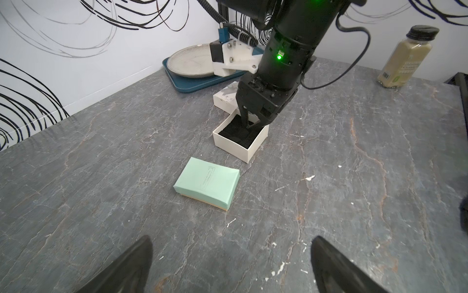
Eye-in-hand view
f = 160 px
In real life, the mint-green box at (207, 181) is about 3.2 inches long.
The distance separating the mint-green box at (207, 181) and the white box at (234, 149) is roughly 3.0 inches.
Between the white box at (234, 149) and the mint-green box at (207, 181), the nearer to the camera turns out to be the mint-green box.
